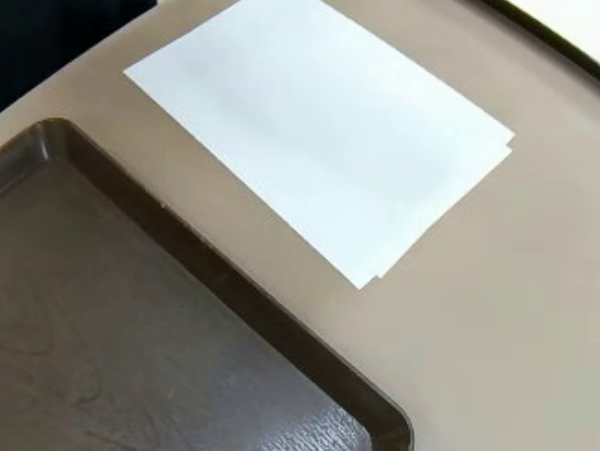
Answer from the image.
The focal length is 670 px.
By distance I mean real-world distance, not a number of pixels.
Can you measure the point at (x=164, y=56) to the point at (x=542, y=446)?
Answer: Close to 18.4 inches.
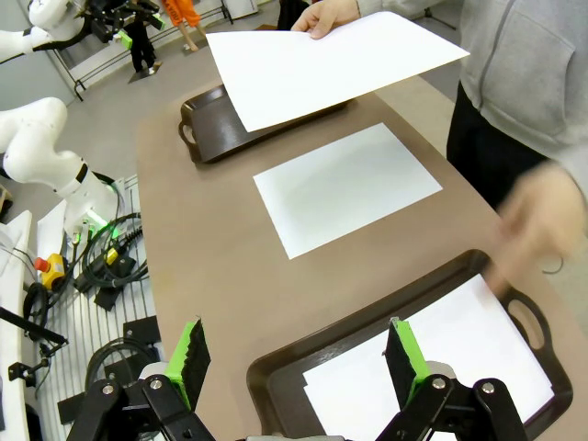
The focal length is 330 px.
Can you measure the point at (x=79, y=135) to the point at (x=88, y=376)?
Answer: Close to 121.6 inches.
